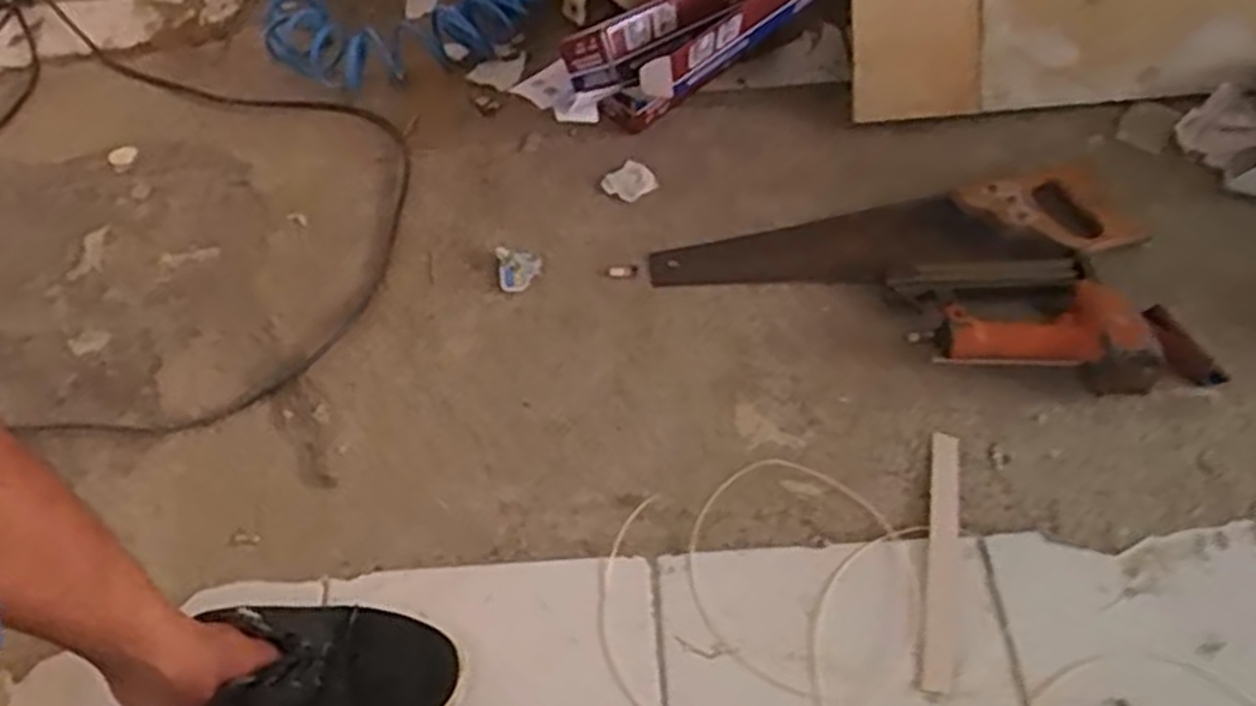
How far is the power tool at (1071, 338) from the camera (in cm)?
100.1
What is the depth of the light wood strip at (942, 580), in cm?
88.5
